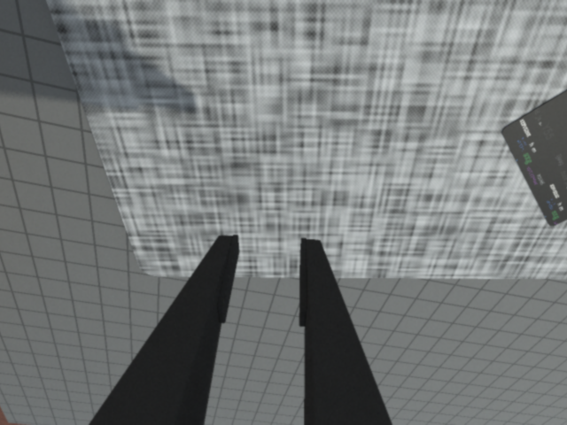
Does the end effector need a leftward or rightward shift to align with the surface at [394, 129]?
right
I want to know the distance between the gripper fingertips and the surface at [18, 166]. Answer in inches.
~6.7in
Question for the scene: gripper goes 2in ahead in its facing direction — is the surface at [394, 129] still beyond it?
yes
